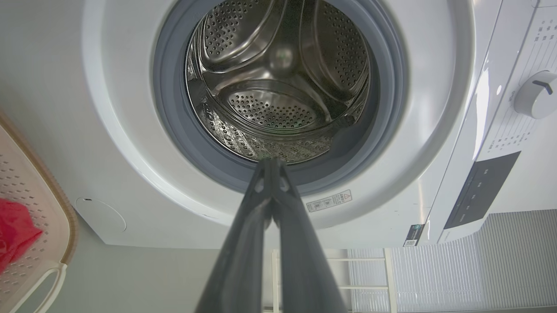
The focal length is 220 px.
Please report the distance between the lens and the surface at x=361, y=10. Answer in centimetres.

Close to 23.6 cm.

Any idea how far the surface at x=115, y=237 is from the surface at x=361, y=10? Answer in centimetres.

About 64.1 cm apart.

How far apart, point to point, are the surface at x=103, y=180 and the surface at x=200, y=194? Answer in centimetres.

My estimate is 17.3 cm.

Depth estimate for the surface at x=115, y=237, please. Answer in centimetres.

About 49.7 cm.

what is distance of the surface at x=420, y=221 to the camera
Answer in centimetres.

It's about 39.4 cm away.

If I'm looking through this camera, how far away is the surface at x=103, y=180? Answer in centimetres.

Somewhere near 39.0 cm.

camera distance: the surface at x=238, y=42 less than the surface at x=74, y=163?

No.

